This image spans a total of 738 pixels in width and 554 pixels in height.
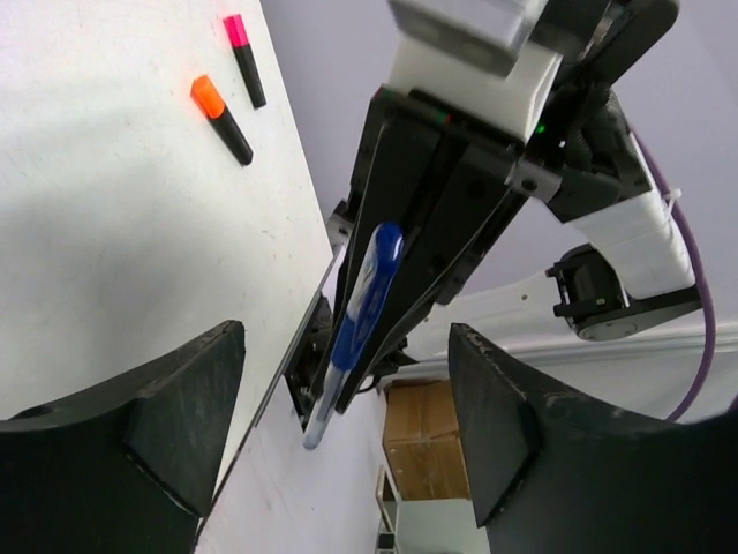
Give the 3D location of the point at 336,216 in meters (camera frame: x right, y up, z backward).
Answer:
(-0.013, 0.034, -0.240)

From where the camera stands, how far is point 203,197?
0.434 m

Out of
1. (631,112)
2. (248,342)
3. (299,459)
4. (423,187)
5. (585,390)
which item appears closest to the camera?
(423,187)

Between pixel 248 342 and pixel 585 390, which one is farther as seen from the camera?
pixel 585 390

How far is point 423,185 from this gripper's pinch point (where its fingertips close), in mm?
65

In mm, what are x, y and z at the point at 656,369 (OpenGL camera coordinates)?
(594, -177, -898)

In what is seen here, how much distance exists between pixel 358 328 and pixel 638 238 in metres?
0.273

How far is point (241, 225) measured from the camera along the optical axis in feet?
1.640

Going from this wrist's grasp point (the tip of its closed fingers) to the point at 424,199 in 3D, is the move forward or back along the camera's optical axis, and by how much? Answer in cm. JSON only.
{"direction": "forward", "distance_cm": 2.5}

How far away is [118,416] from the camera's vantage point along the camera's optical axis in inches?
2.96

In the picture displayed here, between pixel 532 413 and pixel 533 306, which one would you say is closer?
pixel 532 413

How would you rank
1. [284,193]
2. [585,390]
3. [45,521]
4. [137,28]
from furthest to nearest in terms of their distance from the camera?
1. [585,390]
2. [284,193]
3. [137,28]
4. [45,521]

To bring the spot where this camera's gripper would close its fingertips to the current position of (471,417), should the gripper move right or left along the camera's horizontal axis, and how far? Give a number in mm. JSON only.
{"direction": "right", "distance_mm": 35}

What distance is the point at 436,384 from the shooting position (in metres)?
1.079

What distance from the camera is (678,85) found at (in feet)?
2.185

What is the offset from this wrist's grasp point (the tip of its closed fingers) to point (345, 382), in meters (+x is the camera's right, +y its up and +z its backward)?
(-0.001, -0.028, -0.050)

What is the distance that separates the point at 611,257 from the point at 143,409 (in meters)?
0.383

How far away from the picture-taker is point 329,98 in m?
0.746

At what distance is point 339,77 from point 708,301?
59.1 cm

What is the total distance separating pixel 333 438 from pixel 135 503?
64.5 cm

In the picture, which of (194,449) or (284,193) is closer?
(194,449)

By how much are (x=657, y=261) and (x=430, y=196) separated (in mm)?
296

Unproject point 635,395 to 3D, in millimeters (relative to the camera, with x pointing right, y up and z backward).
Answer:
(575, -238, -936)

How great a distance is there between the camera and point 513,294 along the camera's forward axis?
19.98 inches

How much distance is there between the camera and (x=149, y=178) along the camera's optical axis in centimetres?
36.2

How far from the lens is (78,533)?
0.228 ft

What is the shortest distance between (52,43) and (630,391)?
3.501ft
